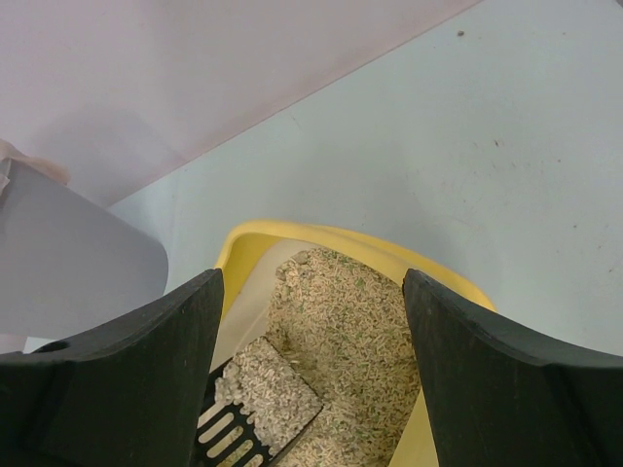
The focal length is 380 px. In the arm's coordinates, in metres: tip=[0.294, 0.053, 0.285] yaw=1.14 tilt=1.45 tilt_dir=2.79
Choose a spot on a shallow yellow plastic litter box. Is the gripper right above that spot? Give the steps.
Shallow yellow plastic litter box: pixel (258, 245)
Where the gripper would land: (466, 383)
Gap right in the picture ≈ -0.152 m
Gap up in the picture ≈ 0.129 m
Picture right, in the arm's axes = (cos(yaw), sin(yaw)) = (cos(1.14), sin(1.14)) = (0.418, 0.909)
Picture up, in the arm's axes = (-sin(yaw), cos(yaw)) = (-0.909, 0.418)
Move = gap right · picture right + gap up · picture up = -0.152 · (0.418, 0.909) + 0.129 · (-0.909, 0.418) = (-0.181, -0.084) m
Target = tip + move = (0.294, 0.053) + (-0.181, -0.084) = (0.113, -0.031) m
Distance to move = √((-0.181)² + (-0.084)²) = 0.200 m
Lined up (within 0.02 m)? 0.200 ≥ 0.02, so no
